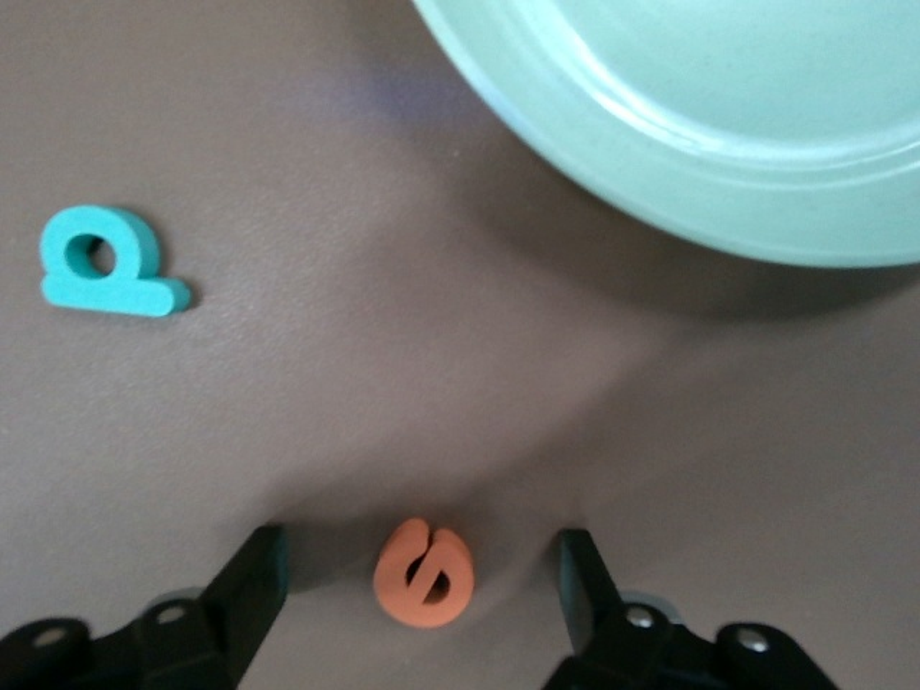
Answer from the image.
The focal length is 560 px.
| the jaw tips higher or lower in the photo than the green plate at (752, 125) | Lower. |
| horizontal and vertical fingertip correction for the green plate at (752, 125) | Right 7.7 cm; up 11.4 cm. |
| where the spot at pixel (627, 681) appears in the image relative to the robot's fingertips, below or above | Below. |
